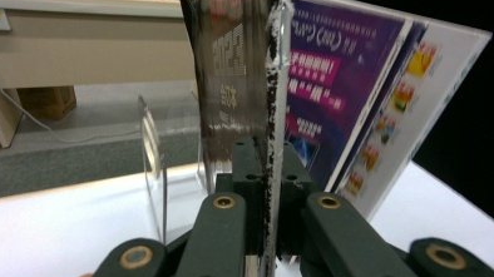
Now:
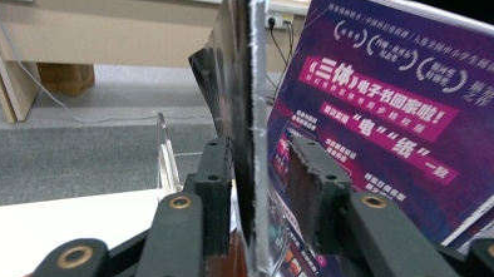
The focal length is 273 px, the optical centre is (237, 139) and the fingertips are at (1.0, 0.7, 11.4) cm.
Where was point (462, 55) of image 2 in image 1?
[337, 22]
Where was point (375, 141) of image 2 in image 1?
[299, 95]
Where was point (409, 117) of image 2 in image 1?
[316, 72]
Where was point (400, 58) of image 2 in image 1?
[306, 32]
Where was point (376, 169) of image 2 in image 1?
[303, 114]
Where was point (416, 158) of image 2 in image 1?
[323, 100]
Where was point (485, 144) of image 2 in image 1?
[356, 76]
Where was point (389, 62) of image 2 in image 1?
[300, 36]
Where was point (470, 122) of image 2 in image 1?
[347, 64]
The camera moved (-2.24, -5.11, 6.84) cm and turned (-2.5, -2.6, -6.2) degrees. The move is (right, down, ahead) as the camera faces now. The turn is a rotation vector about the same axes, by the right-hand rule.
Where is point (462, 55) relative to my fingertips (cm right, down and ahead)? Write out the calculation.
In image 1: (337, 22)
Lens distortion: small
Without the rotation = (337, 22) rotated by (2.5, 2.6, 6.2) degrees = (367, 18)
Disparity in x = 367 − 462 = -95 px
Pixels from centre = 367 − 237 = 130 px
Depth = (focal length × move right − pixels from centre × move ahead) ÷ disparity = (273 × (-2.24) − 130 × 6.84) ÷ (-95) = (-611.52 − 889.2) ÷ (-95) = -1500.72 ÷ (-95) = 15.8 cm
Right of the camera = (x − centre x) × depth ÷ focal length = (462 − 237) × 15.8 ÷ 273 = 13.0 cm
Down from the camera = (y − centre y) × depth ÷ focal length = (55 − 139) × 15.8 ÷ 273 = -4.9 cm
From the fingertips = (right, down, depth) − fingertips = (13.0, -4.9, 15.8) − (1.0, 0.7, 11.4) = (12.0, -5.6, 4.4) cm
Between the fingers? no
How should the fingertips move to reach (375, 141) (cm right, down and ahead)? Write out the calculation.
In image 1: (299, 95)
Lens distortion: small
Without the rotation = (299, 95) rotated by (2.5, 2.6, 6.2) degrees = (318, 90)
Disparity in x = 318 − 375 = -57 px
Pixels from centre = 318 − 237 = 81 px
Depth = (focal length × move right − pixels from centre × move ahead) ÷ disparity = (273 × (-2.24) − 81 × 6.84) ÷ (-57) = (-611.52 − 554.04) ÷ (-57) = -1165.56 ÷ (-57) = 20.4 cm
Right of the camera = (x − centre x) × depth ÷ focal length = (375 − 237) × 20.4 ÷ 273 = 10.3 cm
Down from the camera = (y − centre y) × depth ÷ focal length = (141 − 139) × 20.4 ÷ 273 = 0.1 cm
From the fingertips = (right, down, depth) − fingertips = (10.3, 0.1, 20.4) − (1.0, 0.7, 11.4) = (9.3, -0.6, 9.0) cm
Between the fingers? no
